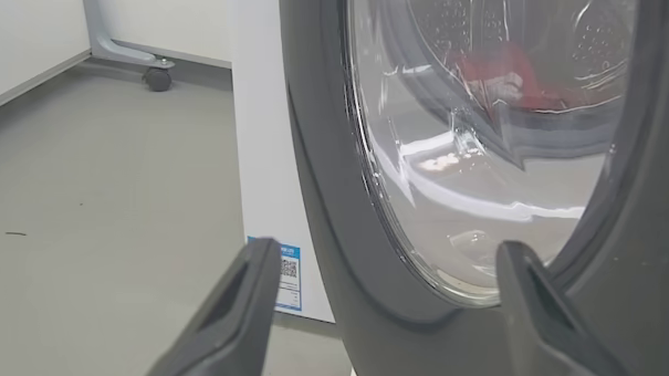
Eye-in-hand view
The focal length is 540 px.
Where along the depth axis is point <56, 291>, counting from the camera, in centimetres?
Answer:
75.4
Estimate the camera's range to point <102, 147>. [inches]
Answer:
43.0
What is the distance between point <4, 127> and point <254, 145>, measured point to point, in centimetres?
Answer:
80.9
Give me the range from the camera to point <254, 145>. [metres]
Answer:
0.572
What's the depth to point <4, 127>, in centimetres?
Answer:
114.0
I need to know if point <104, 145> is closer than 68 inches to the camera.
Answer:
yes
